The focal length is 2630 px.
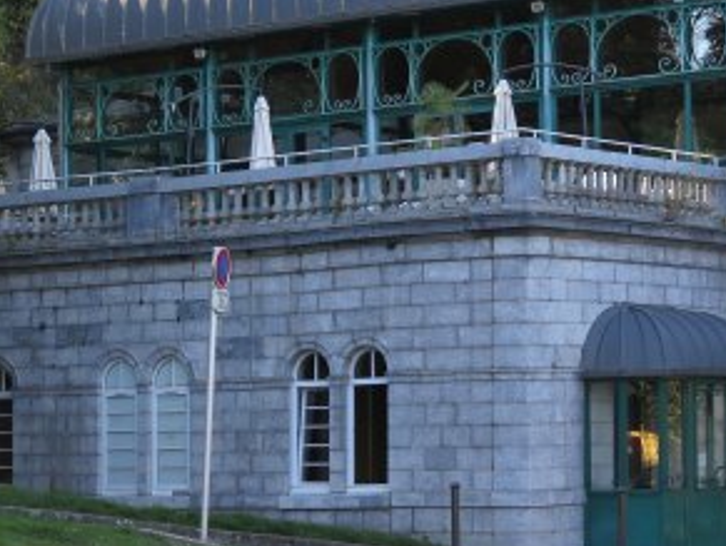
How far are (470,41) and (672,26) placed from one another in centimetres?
345

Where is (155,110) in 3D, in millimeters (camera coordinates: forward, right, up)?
(43199, -3411, 2670)

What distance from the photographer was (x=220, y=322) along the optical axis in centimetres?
3381

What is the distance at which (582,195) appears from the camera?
3182 centimetres

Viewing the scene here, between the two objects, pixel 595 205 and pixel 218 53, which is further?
pixel 218 53

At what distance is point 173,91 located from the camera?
140 feet

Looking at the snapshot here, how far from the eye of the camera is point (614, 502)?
104 feet

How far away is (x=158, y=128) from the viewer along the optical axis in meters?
43.1

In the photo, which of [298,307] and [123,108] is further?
[123,108]

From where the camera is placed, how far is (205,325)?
33.9 m

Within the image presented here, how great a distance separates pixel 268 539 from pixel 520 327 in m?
4.23

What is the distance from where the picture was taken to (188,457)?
113 ft

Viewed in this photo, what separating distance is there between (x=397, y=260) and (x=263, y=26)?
9.72m

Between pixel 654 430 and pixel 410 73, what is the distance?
9.18 meters

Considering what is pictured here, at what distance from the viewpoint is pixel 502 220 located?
101 feet

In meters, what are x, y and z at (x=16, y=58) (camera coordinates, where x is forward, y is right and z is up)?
(58.78, -7.81, 4.82)

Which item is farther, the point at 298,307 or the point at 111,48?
the point at 111,48

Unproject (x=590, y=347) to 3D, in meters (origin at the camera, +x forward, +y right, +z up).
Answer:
(31.59, 2.69, -0.88)

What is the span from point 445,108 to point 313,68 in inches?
109

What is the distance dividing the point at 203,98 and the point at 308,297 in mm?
9856

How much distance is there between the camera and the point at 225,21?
135 ft
